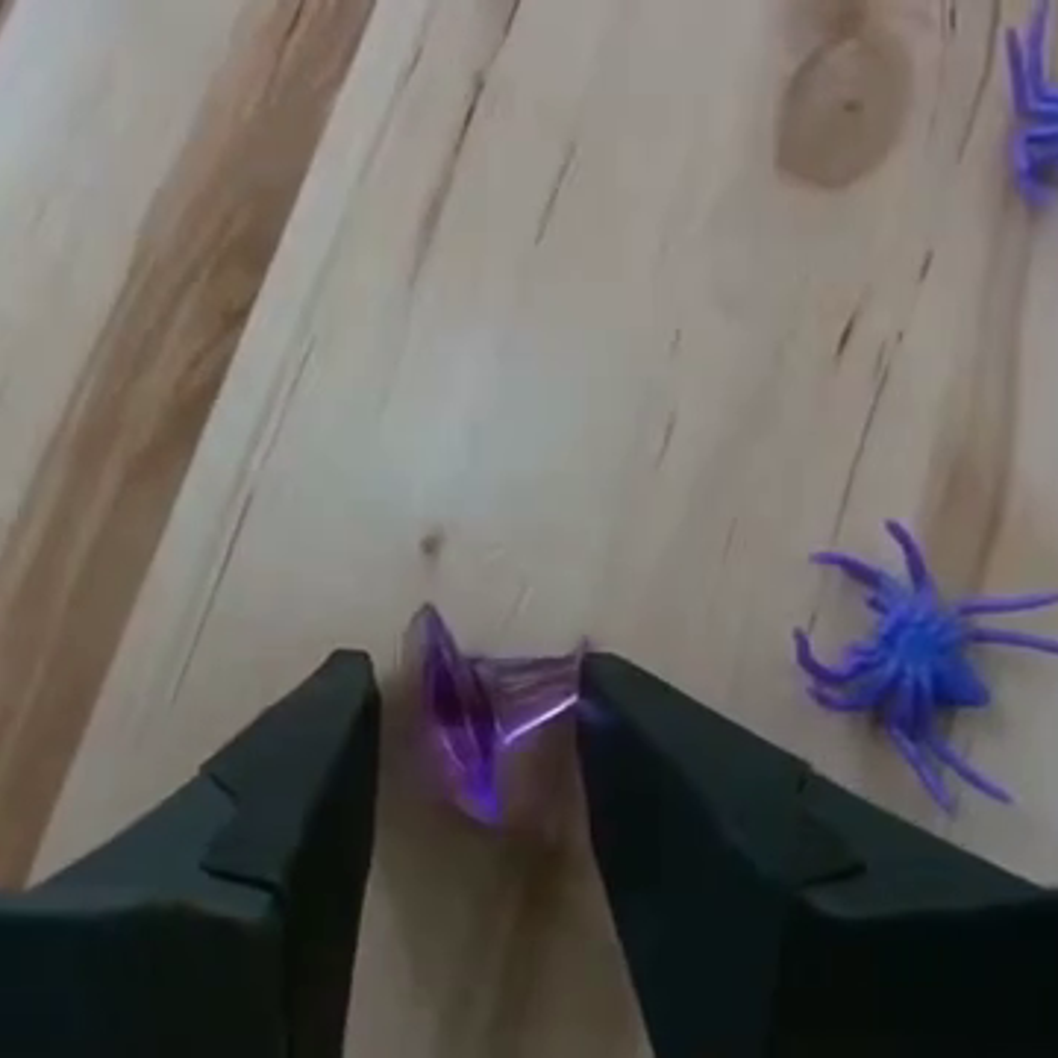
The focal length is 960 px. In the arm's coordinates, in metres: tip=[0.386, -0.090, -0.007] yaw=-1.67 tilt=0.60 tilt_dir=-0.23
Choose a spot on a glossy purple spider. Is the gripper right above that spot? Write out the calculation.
Glossy purple spider: pixel (468, 709)
Spot straight below the gripper: (490, 702)
Error right in the picture ≈ -0.003 m
Error up in the picture ≈ 0.000 m
Picture right, in the arm's axes = (cos(yaw), sin(yaw)) = (cos(-1.67), sin(-1.67)) = (-0.099, -0.995)
Picture up, in the arm's axes = (-sin(yaw), cos(yaw)) = (0.995, -0.099)
Move = error right × picture right + error up × picture up = -0.003 × (-0.099, -0.995) + 0.000 × (0.995, -0.099) = (0.000, 0.003) m
New position = tip + move = (0.386, -0.090) + (0.000, 0.003) = (0.386, -0.087) m
Length of the move = √(0.000² + 0.003²) = 0.003 m
Lined up (within 0.02 m)? 0.003 < 0.02, so yes
